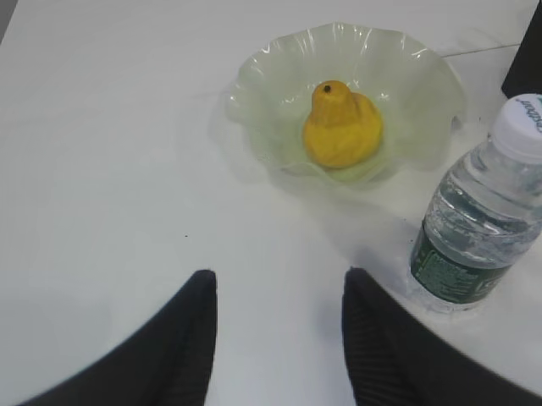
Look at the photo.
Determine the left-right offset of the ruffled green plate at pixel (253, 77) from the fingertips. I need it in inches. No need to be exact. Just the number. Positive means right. -1
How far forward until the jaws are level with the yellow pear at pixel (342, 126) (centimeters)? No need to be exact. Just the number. 26
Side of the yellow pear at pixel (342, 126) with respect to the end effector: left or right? right
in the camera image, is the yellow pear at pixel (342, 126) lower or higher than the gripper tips higher
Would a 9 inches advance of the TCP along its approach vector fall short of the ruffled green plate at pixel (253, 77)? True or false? true
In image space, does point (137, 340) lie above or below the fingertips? below
